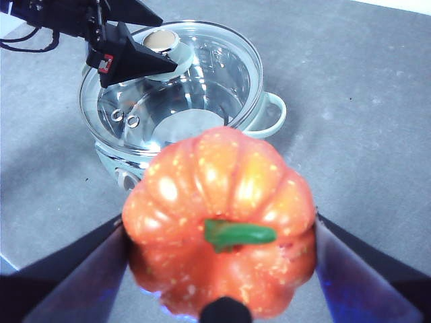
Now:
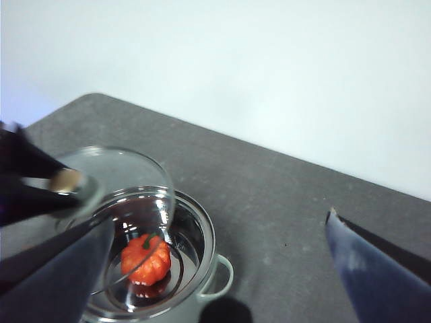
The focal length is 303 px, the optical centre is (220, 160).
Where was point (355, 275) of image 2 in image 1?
on the gripper
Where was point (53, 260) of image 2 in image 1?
on the gripper
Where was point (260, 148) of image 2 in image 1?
out of view
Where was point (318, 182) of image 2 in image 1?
[396, 28]
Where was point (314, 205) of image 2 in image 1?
[389, 54]
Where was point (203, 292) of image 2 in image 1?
[249, 129]
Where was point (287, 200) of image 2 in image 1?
[355, 51]
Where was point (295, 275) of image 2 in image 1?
[362, 129]
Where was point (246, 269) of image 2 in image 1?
[301, 125]
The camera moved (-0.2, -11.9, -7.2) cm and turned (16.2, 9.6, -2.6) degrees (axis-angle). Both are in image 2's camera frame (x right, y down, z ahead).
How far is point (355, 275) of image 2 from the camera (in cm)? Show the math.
Same point in image 1: it moves with the camera, so can't triangulate
Depth ≈ 10.7 cm
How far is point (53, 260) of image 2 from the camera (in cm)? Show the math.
Same point in image 1: it moves with the camera, so can't triangulate
Depth ≈ 8.7 cm
